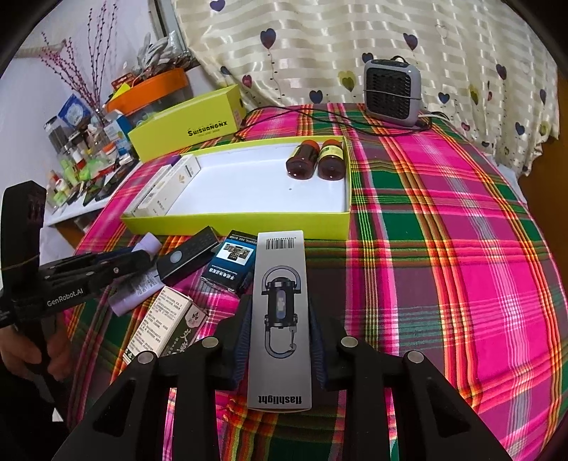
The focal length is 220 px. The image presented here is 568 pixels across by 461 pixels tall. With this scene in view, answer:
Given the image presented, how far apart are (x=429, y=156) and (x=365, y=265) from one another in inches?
9.20

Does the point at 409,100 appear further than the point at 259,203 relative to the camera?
Yes

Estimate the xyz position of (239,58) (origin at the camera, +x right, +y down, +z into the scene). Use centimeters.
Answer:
(-12.5, -54.4, 46.2)

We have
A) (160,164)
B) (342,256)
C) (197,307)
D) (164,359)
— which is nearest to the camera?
(164,359)

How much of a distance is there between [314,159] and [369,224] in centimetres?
10.4

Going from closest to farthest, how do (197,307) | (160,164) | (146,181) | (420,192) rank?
(197,307)
(420,192)
(146,181)
(160,164)

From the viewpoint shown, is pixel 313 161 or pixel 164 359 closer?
pixel 164 359

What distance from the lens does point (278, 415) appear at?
10.9 centimetres

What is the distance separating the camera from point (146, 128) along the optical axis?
0.386 m

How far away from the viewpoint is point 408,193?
0.215m

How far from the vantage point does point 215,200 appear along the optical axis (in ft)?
0.855

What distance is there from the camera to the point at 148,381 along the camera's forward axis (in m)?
0.052

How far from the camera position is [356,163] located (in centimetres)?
26.8

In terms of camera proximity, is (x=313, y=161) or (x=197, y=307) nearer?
(x=197, y=307)

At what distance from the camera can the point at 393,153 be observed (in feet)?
0.899

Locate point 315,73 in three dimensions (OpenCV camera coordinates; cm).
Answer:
(9.3, -48.9, 48.5)

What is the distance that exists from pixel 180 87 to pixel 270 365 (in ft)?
2.606

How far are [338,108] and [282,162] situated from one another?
29.8 cm

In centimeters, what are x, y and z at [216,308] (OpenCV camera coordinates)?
(-5.5, 5.4, 16.9)

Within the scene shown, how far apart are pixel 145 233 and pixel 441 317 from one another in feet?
1.090

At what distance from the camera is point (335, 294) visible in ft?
0.524

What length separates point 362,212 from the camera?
207 millimetres

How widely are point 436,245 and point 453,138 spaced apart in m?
0.316
